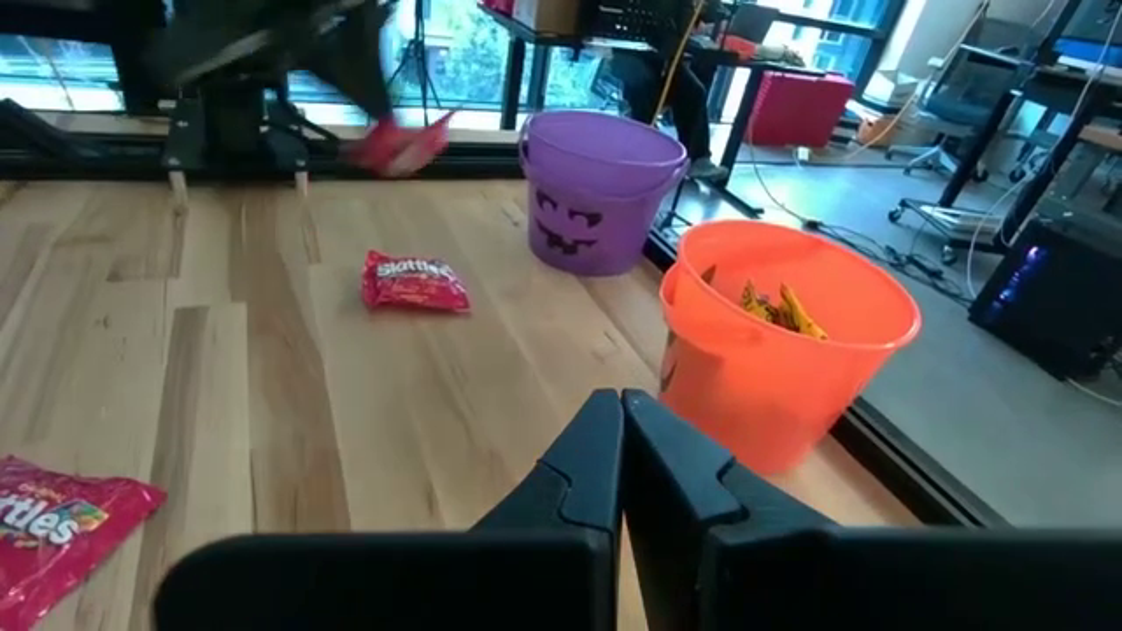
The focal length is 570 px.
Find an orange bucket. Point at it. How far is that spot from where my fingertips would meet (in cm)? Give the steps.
Where the fingertips would meet: at (628, 412), depth ≈ 10.9 cm
Orange bucket: at (761, 382), depth ≈ 31.1 cm
Forward = object depth − fingertip depth = 31.1 − 10.9 = 20.2 cm
Right of the fingertips ≈ 9.2 cm
Down from the fingertips ≈ 1.8 cm
Total distance = √(forward² + right² + down²) = √(20.2² + 9.2² + 1.8²) = 22.3 cm
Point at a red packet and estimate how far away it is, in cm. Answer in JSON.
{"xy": [72, 516], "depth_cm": 24.9}
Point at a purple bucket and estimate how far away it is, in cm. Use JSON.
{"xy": [609, 169], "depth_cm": 45.5}
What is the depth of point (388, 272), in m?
0.445
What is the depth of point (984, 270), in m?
2.940
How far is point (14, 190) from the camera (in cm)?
47.9
